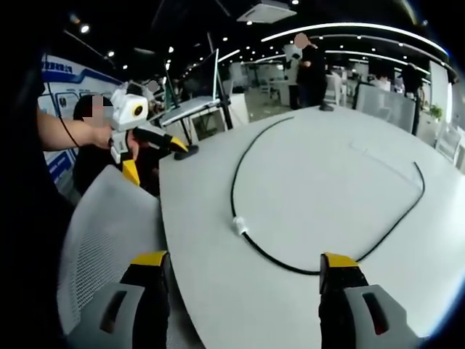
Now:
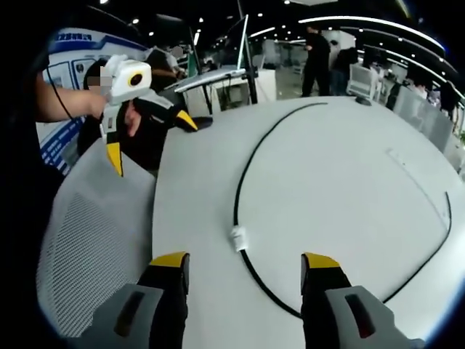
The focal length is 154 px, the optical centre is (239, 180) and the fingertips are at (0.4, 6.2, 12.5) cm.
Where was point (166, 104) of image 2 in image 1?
[160, 132]
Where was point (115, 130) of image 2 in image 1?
[127, 151]
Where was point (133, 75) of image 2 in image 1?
[136, 106]
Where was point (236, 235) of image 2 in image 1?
[236, 223]
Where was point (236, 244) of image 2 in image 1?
[238, 230]
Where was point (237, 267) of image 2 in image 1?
[242, 246]
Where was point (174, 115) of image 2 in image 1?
[169, 141]
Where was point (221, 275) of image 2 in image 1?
[231, 254]
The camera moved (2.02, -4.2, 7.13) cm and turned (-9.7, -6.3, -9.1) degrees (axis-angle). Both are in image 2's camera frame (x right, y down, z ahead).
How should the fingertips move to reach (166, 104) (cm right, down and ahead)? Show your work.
Match in image 1: (160, 132)
Lens distortion: too large to triangulate
Depth by eye: about 23.1 cm
Right of the camera: about -13.2 cm
Down from the camera: about -13.8 cm
Offset = (right, down, depth) - fingertips = (-13.2, -13.8, 23.1) - (0.4, 6.2, 12.5) = (-13.6, -20.0, 10.6) cm
Would the fingertips close on that exact spot? no
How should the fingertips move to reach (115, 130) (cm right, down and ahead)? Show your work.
Match in image 1: (127, 151)
Lens distortion: too large to triangulate
Depth by eye: about 16.0 cm
Right of the camera: about -17.8 cm
Down from the camera: about -7.2 cm
Offset = (right, down, depth) - fingertips = (-17.8, -7.2, 16.0) - (0.4, 6.2, 12.5) = (-18.2, -13.4, 3.5) cm
Would the fingertips close on that exact spot? no
